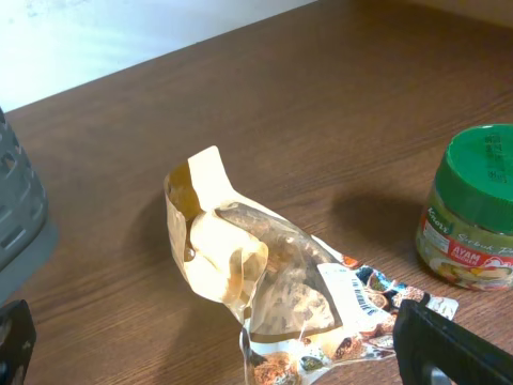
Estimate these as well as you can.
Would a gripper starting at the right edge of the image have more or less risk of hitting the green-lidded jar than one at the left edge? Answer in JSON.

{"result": "more"}

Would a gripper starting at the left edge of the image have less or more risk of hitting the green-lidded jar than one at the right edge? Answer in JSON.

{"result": "less"}

